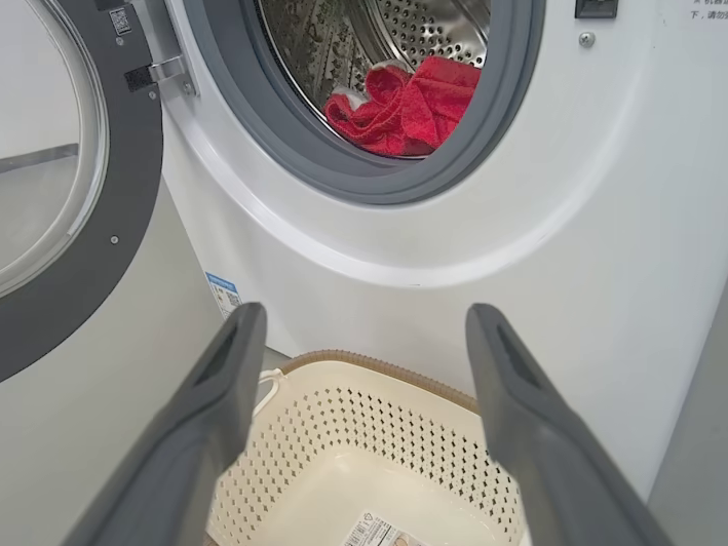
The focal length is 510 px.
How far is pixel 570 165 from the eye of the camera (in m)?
0.311

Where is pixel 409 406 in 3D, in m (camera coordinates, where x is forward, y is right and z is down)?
(0.493, 0.043, 0.127)

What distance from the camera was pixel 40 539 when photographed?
0.531 m

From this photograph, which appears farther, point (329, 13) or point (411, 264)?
point (329, 13)

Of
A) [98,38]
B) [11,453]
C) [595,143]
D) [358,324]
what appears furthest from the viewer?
[11,453]

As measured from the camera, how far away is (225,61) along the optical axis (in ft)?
1.469

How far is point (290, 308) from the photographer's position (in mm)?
591

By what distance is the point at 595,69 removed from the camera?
274 millimetres

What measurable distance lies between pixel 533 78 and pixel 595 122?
45mm

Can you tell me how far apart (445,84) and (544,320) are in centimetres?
20.7

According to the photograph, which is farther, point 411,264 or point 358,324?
point 358,324

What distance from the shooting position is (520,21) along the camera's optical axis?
0.919 ft

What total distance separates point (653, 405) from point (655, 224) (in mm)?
150

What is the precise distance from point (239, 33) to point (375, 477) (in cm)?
46.3

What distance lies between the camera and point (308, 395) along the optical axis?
0.531 m

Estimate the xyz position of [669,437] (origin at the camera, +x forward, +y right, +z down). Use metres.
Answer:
(0.379, 0.224, 0.120)

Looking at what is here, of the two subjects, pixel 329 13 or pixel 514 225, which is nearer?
pixel 514 225

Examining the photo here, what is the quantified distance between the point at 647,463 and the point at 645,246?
0.660ft

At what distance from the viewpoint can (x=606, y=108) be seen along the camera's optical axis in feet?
0.918

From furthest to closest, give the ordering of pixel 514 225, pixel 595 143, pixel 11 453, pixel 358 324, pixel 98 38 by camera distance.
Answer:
pixel 11 453
pixel 358 324
pixel 98 38
pixel 514 225
pixel 595 143

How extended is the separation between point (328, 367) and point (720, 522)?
37.5 centimetres

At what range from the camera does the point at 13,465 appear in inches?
23.68

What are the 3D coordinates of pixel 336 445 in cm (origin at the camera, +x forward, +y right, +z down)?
(56.4, -3.0, 18.8)
